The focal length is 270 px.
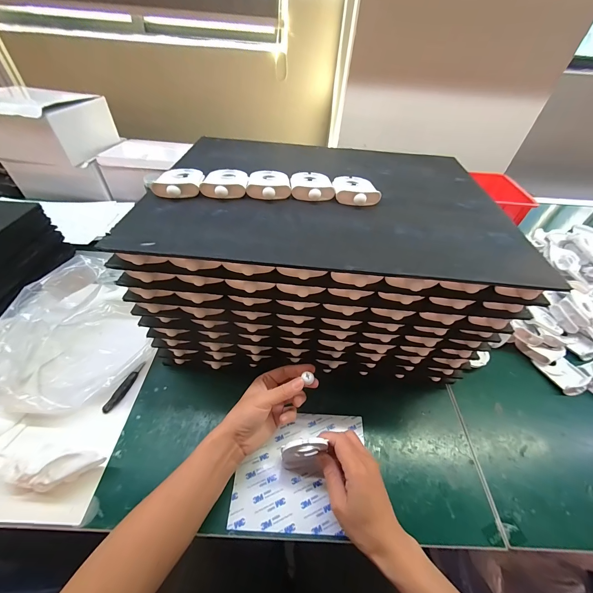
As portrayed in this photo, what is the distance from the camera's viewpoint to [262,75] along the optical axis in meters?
1.363

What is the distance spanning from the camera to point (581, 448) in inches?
15.79

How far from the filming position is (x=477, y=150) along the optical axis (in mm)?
1148

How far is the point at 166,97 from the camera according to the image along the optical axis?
65.03 inches

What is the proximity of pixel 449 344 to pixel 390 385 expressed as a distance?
0.378 feet

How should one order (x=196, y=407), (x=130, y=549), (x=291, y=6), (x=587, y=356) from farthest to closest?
(x=291, y=6) > (x=587, y=356) > (x=196, y=407) > (x=130, y=549)

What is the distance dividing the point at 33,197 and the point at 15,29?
3.150 ft

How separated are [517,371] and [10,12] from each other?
202.6cm

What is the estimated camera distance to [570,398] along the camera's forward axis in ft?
1.487

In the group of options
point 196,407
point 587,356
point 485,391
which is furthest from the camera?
point 587,356

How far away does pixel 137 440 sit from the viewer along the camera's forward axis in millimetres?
370

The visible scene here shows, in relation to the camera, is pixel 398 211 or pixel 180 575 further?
pixel 180 575

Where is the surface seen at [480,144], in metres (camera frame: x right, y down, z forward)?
(0.758, -0.628, 1.132)

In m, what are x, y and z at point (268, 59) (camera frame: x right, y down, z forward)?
(-0.134, -1.132, 1.297)

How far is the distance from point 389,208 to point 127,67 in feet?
6.122

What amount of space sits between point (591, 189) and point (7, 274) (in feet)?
5.591

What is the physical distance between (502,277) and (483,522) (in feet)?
0.976

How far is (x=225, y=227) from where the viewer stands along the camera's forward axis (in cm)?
31.1

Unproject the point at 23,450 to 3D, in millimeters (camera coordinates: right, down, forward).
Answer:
(-336, 189, 337)

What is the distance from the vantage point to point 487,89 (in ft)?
3.325

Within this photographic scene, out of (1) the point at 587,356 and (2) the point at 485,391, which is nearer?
(2) the point at 485,391

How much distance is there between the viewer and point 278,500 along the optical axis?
33.7 centimetres

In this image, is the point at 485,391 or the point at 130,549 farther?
the point at 485,391
